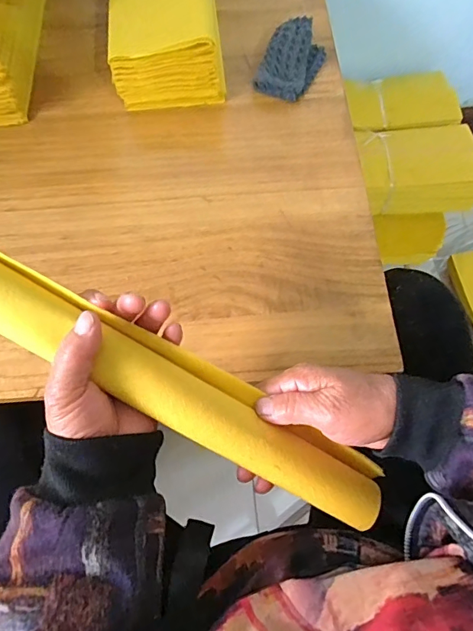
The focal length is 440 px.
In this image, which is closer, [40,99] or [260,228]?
[260,228]

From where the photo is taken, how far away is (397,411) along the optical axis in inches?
11.34

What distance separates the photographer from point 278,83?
543 millimetres

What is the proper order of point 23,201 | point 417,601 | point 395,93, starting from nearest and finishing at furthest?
point 417,601 < point 23,201 < point 395,93

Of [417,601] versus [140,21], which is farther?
[140,21]

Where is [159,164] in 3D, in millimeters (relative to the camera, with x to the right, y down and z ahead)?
(-91, -179, 518)

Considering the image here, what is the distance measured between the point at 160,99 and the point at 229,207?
0.568 ft

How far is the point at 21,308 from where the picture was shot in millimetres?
266

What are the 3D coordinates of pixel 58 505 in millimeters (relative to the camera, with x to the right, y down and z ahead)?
(-103, 109, 251)

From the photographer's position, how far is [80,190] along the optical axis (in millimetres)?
508

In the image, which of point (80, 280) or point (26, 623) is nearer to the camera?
point (26, 623)

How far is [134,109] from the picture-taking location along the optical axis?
54.4 cm

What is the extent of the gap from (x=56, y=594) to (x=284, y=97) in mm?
547

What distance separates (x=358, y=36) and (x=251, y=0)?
1.581 ft

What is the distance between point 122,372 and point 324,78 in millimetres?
479

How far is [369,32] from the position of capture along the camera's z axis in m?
0.963

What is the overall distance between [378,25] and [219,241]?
794 mm

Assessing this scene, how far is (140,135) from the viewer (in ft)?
1.752

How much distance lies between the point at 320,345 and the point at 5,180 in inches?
16.04

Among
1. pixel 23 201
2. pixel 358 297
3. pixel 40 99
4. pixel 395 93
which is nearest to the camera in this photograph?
pixel 358 297

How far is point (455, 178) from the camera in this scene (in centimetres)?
74.9

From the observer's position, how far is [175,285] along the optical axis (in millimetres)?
459

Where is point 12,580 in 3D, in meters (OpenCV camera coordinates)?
(-0.126, 0.150, 0.247)
